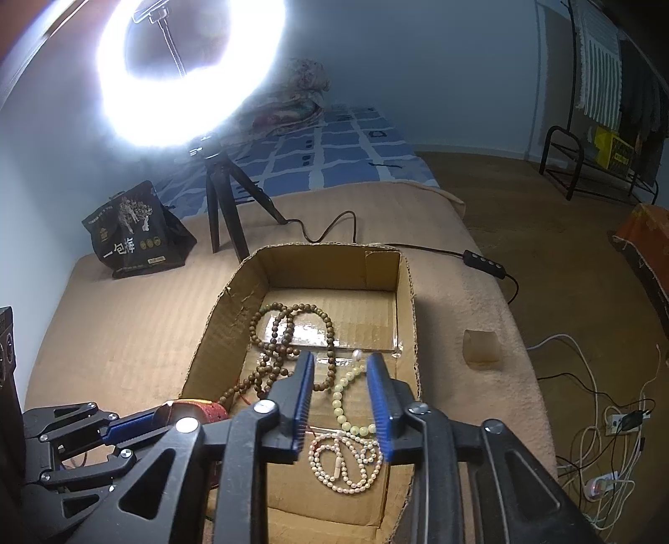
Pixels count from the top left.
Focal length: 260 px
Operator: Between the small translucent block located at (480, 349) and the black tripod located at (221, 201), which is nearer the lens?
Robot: the small translucent block
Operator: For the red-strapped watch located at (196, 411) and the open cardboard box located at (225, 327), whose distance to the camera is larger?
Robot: the open cardboard box
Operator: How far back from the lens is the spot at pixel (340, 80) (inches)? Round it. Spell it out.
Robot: forty-two inches
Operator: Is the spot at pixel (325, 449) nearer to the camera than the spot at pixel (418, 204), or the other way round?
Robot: the spot at pixel (325, 449)
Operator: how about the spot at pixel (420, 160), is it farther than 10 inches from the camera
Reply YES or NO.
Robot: YES
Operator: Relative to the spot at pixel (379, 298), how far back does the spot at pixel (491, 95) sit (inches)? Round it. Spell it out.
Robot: thirty inches
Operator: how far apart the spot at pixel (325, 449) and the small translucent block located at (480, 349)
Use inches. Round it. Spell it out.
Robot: seven inches
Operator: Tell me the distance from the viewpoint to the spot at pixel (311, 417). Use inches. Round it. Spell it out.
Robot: eight inches
